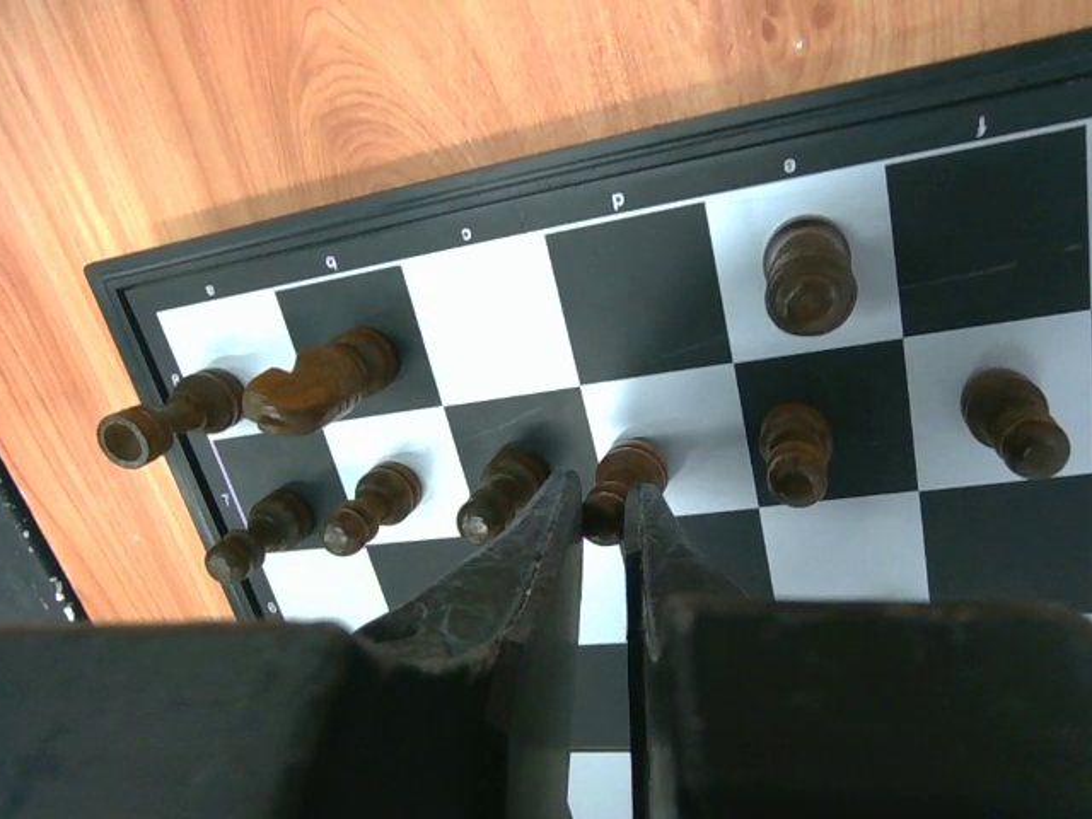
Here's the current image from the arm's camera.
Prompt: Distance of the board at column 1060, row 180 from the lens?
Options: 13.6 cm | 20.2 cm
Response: 13.6 cm

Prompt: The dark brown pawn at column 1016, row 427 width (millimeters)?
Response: 14 mm

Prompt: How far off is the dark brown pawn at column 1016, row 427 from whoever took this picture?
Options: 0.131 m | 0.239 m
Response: 0.131 m

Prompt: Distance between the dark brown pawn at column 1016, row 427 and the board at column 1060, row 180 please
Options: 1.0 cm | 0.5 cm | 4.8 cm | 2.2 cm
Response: 4.8 cm

